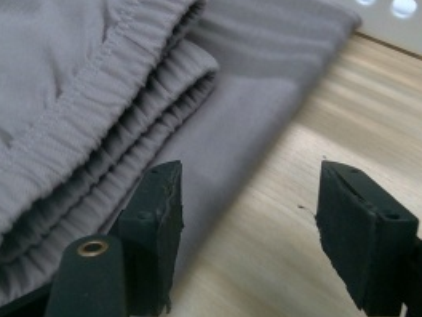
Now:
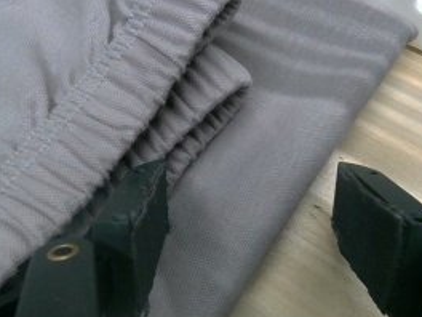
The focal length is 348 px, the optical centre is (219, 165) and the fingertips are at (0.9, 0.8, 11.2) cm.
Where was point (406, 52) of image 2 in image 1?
[355, 37]
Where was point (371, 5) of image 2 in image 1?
[320, 0]
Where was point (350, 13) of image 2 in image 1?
[303, 8]
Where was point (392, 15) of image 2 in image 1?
[337, 7]
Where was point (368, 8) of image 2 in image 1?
[317, 3]
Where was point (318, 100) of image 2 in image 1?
[273, 79]
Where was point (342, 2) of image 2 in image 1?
out of view
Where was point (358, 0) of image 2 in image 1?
out of view
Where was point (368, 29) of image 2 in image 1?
[317, 20]
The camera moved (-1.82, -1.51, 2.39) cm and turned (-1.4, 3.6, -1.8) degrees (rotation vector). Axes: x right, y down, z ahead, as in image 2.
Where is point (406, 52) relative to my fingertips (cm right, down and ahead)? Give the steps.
Match in image 1: (355, 37)
Lens distortion: small
With the camera's turn undone = (355, 37) rotated by (1.4, -3.6, 1.8) degrees = (335, 34)
Shift in x = 335 − 406 = -71 px
Pixels from centre = 335 − 219 = 116 px
Depth = (focal length × move right − pixels from centre × move ahead) / shift = (348 × (-1.82) − 116 × 2.39) / (-71) = (-633.36 − 277.24) / (-71) = -910.6 / (-71) = 12.8 cm
Right of the camera = (x − centre x) × depth / focal length = (406 − 219) × 12.8 / 348 = 6.9 cm
Down from the camera = (y − centre y) × depth / focal length = (52 − 165) × 12.8 / 348 = -4.2 cm
Offset = (right, down, depth) − fingertips = (6.9, -4.2, 12.8) − (0.9, 0.8, 11.2) = (6.0, -5.0, 1.6) cm
Between the fingers? no
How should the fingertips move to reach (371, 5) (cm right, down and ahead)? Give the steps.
Match in image 1: (320, 0)
Lens distortion: small
With the camera's turn undone = (320, 0) rotated by (1.4, -3.6, 1.8) degrees = (303, -5)
Shift in x = 303 − 371 = -68 px
Pixels from centre = 303 − 219 = 84 px
Depth = (focal length × move right − pixels from centre × move ahead) / shift = (348 × (-1.82) − 84 × 2.39) / (-68) = (-633.36 − 200.76) / (-68) = -834.12 / (-68) = 12.3 cm
Right of the camera = (x − centre x) × depth / focal length = (371 − 219) × 12.3 / 348 = 5.4 cm
Down from the camera = (y − centre y) × depth / focal length = (5 − 165) × 12.3 / 348 = -5.7 cm
Offset = (right, down, depth) − fingertips = (5.4, -5.7, 12.3) − (0.9, 0.8, 11.2) = (4.5, -6.5, 1.1) cm
Between the fingers? no
